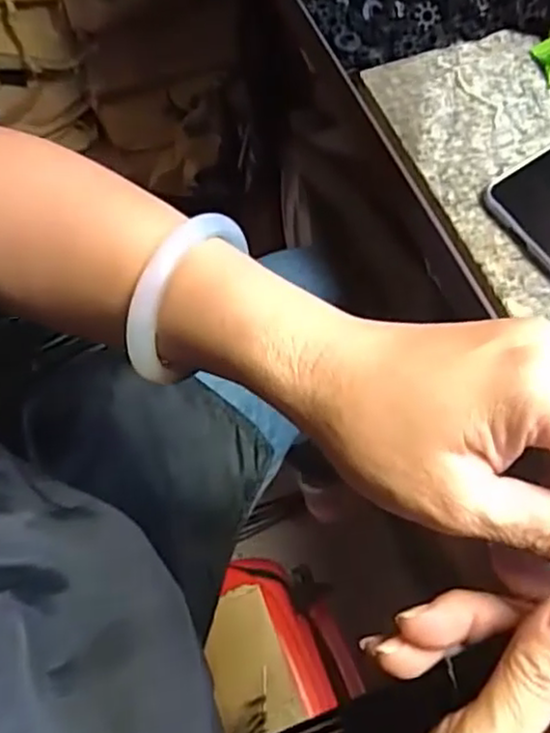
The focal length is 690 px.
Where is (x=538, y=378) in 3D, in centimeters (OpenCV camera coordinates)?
(7.4, 0.3, 18.6)

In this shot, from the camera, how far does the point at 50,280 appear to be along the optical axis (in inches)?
10.69

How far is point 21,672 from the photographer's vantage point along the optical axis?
0.245 meters

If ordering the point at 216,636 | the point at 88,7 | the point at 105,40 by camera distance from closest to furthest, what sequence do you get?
1. the point at 216,636
2. the point at 88,7
3. the point at 105,40

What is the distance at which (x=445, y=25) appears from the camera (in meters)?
0.459

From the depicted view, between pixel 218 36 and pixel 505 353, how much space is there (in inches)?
40.89

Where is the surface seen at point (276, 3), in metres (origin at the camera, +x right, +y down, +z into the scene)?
(0.002, -0.340, 0.611)

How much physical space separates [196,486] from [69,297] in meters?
0.230

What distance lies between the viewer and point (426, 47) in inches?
17.31

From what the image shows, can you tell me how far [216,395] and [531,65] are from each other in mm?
307

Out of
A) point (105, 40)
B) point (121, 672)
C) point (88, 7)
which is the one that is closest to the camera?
point (121, 672)

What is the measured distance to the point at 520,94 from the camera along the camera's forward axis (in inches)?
16.18

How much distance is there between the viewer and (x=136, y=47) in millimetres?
1093

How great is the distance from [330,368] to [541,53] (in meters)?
0.330

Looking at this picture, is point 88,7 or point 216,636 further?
point 88,7

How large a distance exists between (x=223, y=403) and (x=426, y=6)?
31.3cm

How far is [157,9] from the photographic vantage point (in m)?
1.023

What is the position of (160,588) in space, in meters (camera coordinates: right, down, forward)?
(-0.054, 0.107, 0.360)

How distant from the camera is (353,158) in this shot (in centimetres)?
78.6

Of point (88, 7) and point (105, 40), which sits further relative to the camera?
point (105, 40)

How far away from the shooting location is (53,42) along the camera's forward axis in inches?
41.27

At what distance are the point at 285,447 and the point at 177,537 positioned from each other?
0.104 meters
